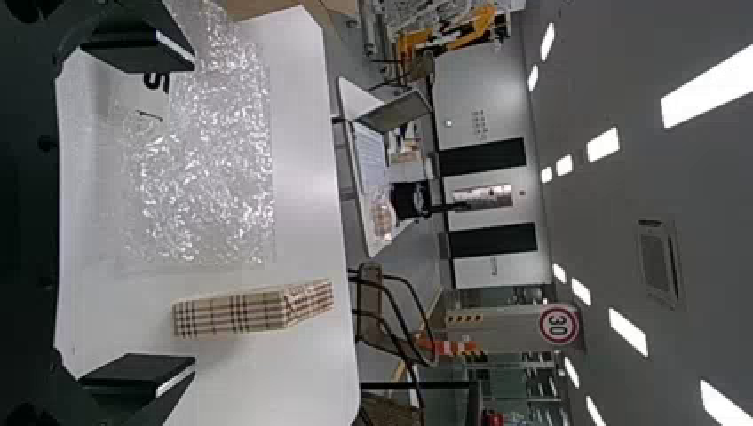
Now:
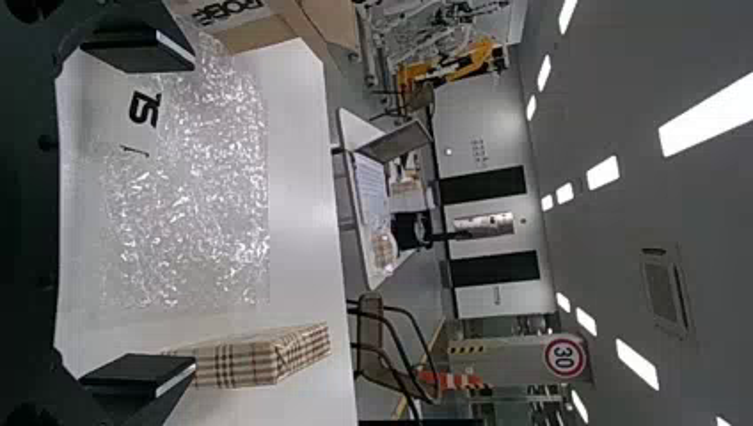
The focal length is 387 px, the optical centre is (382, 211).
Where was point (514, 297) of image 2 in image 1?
[511, 268]
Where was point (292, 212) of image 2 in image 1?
[294, 178]
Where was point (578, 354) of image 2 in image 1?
[571, 322]
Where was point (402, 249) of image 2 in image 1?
[401, 219]
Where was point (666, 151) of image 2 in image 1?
[667, 123]
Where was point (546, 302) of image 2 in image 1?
[542, 273]
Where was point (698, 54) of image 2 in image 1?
[706, 21]
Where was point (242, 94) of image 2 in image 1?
[245, 62]
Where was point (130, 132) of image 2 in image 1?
[145, 97]
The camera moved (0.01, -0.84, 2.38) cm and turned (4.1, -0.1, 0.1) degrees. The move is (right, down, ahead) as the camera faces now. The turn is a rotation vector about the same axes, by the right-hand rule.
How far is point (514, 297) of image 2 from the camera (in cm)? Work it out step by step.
Match in image 1: (511, 268)
Lens distortion: small
With the camera's turn undone = (511, 268) rotated by (-4.1, 0.1, -0.1) degrees = (514, 296)
Shift in y = 296 − 297 = -1 px, too small to triangulate
Estimated depth ≈ 934.0 cm
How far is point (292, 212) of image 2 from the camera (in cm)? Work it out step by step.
Match in image 1: (294, 178)
Lens distortion: small
With the camera's turn undone = (294, 178) rotated by (-4.1, 0.1, -0.1) degrees = (295, 206)
Shift in y = 206 − 212 = -6 px, too small to triangulate
Estimated depth ≈ 57.3 cm
